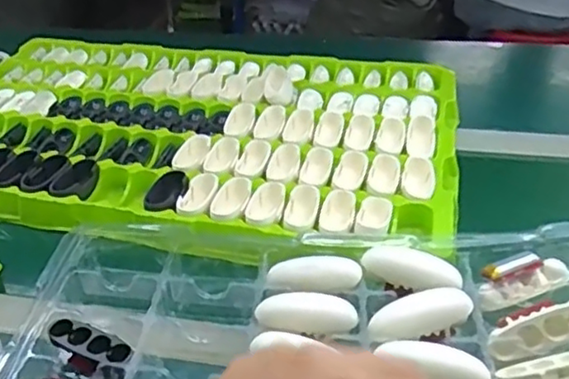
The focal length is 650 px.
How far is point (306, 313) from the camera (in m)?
0.420
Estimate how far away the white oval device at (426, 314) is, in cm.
42.0
